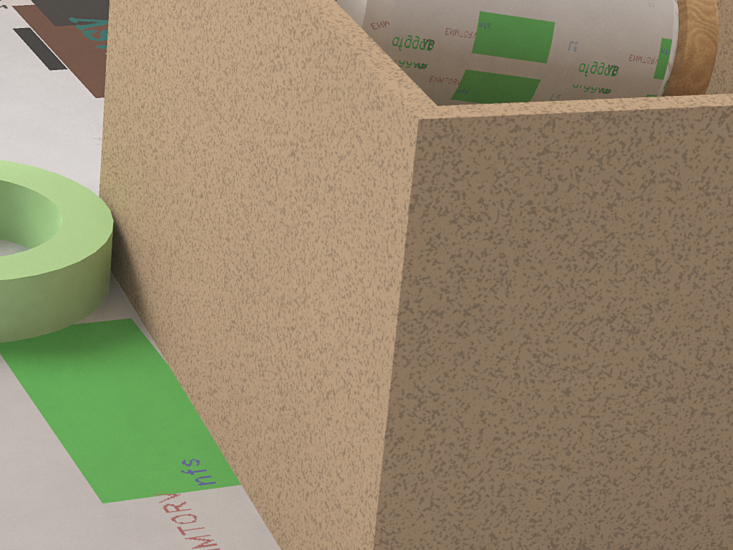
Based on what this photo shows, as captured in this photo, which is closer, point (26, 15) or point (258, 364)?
point (258, 364)

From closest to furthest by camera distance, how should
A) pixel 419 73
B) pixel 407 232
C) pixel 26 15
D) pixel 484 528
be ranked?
pixel 407 232
pixel 484 528
pixel 419 73
pixel 26 15

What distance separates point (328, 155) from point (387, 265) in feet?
0.173

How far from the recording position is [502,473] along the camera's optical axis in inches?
29.66

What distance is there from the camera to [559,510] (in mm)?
766

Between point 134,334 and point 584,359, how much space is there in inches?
9.94

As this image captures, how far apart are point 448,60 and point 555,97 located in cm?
4.2

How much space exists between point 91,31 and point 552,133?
55.8 cm

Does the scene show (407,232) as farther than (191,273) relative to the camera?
No

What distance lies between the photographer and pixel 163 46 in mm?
917

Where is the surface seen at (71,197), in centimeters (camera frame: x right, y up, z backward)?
(-10.9, 2.9, -100.0)

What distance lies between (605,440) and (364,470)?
0.225 ft

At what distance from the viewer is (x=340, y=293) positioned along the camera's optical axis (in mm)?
762

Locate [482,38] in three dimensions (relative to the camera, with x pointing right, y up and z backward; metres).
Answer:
(0.036, 0.073, -0.839)

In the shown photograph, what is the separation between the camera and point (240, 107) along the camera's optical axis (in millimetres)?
840

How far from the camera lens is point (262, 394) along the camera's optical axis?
83.6 centimetres

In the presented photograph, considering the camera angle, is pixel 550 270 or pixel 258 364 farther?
pixel 258 364

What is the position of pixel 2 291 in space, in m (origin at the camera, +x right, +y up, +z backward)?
(-0.125, -0.006, -0.931)

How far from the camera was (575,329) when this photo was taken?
2.431 ft

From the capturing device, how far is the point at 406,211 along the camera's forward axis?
2.327 ft

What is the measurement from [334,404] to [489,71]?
0.435 ft

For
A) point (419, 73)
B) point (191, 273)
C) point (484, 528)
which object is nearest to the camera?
point (484, 528)

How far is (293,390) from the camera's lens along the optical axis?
2.650 feet
